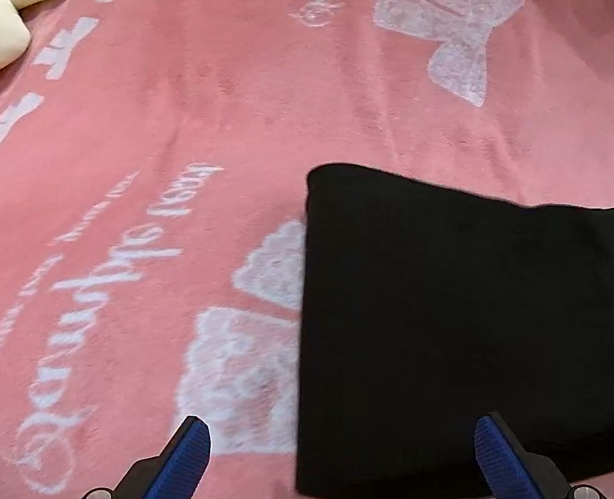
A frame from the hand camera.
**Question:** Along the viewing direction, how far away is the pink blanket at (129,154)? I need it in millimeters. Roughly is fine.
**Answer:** 324 millimetres

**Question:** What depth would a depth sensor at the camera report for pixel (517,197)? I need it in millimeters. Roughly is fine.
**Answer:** 395 millimetres

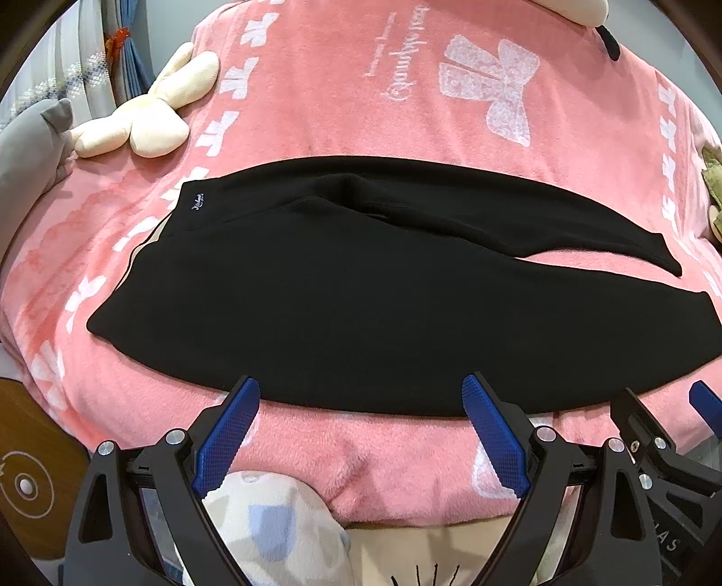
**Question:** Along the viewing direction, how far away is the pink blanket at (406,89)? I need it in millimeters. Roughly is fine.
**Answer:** 402 millimetres

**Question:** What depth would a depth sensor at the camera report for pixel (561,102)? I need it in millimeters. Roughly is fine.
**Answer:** 353 millimetres

